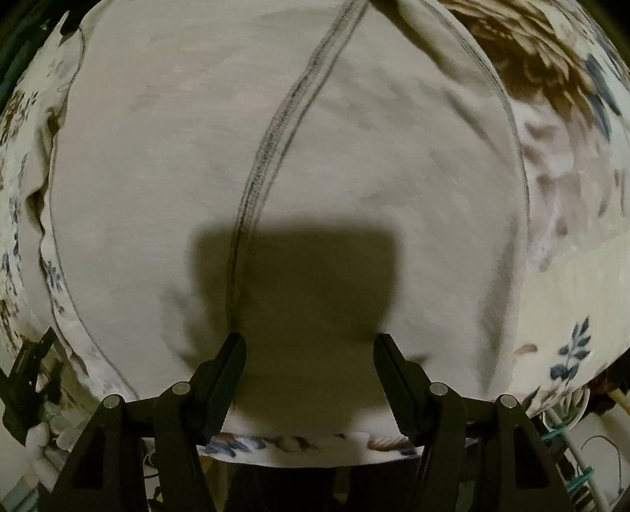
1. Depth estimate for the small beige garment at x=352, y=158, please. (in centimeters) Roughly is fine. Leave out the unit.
10
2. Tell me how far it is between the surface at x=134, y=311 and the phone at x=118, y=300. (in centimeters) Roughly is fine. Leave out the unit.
Not in view
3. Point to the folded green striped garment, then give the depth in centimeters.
Not in view
